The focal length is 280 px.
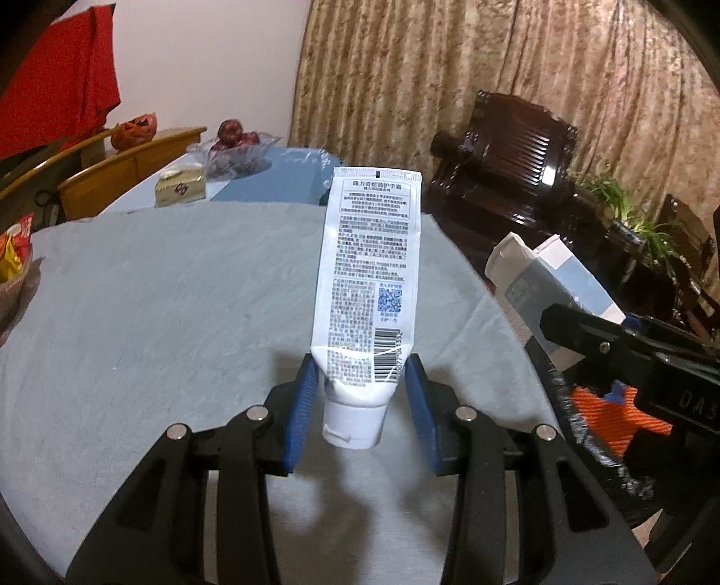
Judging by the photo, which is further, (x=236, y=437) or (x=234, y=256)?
(x=234, y=256)

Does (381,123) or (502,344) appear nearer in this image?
(502,344)

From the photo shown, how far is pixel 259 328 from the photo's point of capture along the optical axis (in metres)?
0.270

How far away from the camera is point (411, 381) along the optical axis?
10.6 cm

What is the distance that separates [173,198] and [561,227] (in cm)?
146.1

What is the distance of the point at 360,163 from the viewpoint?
2.122 meters

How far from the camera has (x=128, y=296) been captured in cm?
26.8

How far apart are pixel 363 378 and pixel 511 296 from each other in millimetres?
89

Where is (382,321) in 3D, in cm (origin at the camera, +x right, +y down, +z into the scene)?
(0.9, 1.1, 12.1)

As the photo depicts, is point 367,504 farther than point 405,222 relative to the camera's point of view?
Yes

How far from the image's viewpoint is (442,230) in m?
1.291

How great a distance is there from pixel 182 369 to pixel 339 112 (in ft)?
7.648

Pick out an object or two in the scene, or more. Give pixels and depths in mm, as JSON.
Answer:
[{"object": "white tube", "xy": [370, 265], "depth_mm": 125}, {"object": "grey tablecloth", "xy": [158, 291], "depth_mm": 284}]

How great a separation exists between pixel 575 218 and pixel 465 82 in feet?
3.994

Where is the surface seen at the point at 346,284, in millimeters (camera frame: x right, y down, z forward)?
(-7, -5, 122)

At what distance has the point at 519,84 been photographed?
1198 millimetres

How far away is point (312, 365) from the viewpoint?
112mm

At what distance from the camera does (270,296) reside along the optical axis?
30.7cm
